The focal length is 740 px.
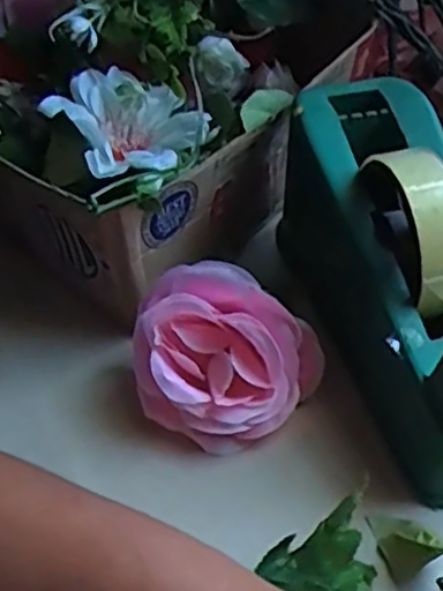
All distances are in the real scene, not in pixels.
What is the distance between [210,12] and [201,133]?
0.116 metres

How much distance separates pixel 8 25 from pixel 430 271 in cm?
34.1

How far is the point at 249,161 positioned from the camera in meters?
0.420

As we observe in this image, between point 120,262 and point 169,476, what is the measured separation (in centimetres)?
11.1

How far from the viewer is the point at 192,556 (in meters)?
0.277

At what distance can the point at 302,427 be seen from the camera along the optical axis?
0.371 m

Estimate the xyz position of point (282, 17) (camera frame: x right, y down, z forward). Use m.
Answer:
(0.039, -0.179, 0.485)

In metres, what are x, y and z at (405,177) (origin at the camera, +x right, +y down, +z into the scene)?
(0.085, -0.054, 0.344)

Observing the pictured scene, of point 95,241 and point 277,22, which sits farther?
point 277,22

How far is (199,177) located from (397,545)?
0.659 feet

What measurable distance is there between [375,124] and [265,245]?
10.8 cm

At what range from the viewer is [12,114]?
1.543ft

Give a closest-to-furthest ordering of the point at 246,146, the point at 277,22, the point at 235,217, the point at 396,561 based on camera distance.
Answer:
the point at 396,561
the point at 246,146
the point at 235,217
the point at 277,22

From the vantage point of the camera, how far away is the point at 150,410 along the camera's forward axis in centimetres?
37.4

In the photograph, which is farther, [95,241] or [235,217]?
[235,217]

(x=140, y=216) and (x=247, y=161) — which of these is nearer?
(x=140, y=216)

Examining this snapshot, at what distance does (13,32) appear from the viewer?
1.665 feet

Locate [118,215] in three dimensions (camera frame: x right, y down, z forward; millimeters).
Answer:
(-49, -38, 357)

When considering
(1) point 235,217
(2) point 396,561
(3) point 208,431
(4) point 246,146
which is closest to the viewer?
(2) point 396,561

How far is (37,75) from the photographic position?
48.5 cm

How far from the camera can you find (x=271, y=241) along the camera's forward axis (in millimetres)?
472

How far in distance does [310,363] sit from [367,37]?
0.219m

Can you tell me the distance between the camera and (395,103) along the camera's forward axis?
403 mm
